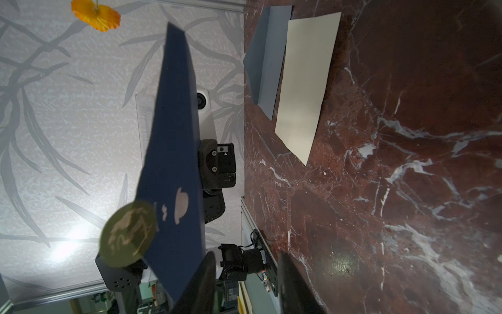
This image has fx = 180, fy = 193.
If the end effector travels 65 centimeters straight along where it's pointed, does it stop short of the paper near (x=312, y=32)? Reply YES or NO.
NO.
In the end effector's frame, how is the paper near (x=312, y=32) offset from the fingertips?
It's 10.2 centimeters to the right, 12.9 centimeters up and 26.5 centimeters forward.
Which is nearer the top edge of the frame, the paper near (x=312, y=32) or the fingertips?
The paper near (x=312, y=32) is closer to the top edge than the fingertips.
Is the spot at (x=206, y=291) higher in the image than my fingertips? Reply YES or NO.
NO.
